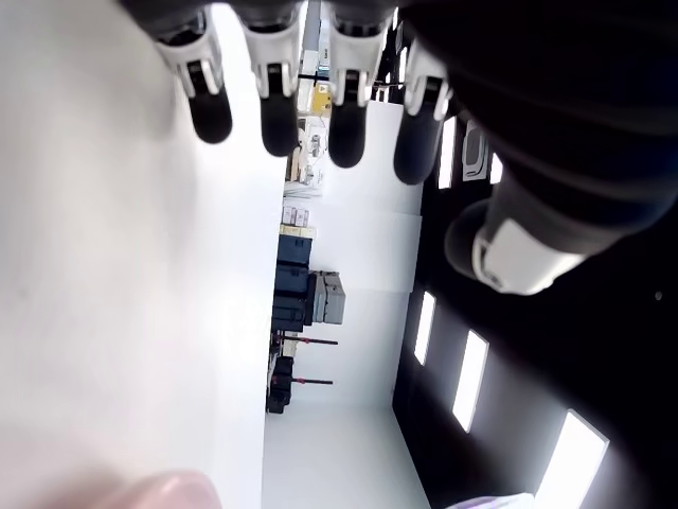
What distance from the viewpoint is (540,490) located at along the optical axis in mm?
2215

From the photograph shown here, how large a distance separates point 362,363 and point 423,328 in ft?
2.400

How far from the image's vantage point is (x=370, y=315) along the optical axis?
174.12 inches

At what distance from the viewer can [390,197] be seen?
13.964ft

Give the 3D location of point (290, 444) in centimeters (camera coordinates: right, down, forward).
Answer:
(-41.8, 172.0, 377.1)

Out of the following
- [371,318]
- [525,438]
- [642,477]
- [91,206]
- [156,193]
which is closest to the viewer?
[91,206]

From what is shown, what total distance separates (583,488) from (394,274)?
286.0cm

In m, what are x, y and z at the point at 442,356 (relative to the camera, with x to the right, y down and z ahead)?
(0.980, 0.928, 3.966)

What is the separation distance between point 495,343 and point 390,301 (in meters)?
1.424

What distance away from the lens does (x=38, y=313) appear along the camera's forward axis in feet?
0.201

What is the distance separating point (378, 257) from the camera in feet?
14.204

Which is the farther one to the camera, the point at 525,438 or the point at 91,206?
the point at 525,438

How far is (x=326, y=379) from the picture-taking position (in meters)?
4.511

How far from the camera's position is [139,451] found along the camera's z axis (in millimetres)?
113

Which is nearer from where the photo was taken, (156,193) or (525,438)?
(156,193)

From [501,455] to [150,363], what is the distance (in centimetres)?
329.0

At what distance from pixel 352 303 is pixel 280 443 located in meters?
1.535

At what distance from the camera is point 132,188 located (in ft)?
0.328

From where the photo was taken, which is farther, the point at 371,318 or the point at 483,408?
the point at 371,318

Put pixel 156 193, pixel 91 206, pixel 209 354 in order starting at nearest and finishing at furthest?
pixel 91 206, pixel 156 193, pixel 209 354

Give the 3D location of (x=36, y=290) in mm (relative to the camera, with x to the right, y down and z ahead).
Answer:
(-51, 6, 60)

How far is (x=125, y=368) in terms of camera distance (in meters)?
0.104
